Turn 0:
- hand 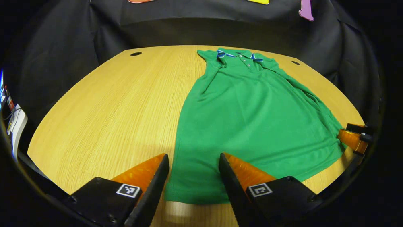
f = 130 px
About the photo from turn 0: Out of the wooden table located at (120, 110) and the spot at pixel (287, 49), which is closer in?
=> wooden table located at (120, 110)
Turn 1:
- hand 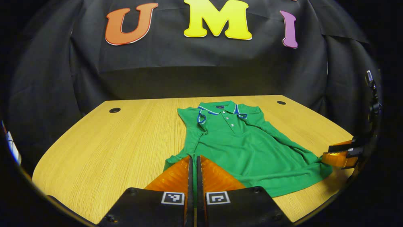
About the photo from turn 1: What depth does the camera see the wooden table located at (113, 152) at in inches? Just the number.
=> 9.9
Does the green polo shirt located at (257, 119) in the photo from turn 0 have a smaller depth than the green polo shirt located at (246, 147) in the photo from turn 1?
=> yes
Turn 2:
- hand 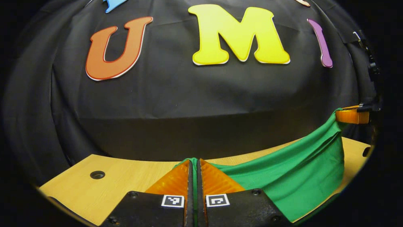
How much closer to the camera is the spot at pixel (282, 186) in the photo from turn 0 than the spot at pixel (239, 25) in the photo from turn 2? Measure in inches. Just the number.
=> 10.7
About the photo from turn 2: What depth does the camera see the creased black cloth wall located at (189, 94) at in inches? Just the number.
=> 13.9
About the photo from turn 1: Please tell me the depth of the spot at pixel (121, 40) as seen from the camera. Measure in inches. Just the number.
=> 17.4
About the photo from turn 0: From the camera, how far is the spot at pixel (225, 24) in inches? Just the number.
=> 18.9
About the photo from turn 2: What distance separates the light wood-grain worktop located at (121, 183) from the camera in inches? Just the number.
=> 9.7
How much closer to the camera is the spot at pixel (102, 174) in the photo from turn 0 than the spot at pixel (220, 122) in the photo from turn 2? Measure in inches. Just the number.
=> 9.5
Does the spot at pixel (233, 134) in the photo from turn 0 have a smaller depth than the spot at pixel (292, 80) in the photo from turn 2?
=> yes
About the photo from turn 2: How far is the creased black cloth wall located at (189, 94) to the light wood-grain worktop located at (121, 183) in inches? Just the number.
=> 13.6
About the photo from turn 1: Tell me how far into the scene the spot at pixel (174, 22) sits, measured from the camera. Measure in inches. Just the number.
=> 18.2
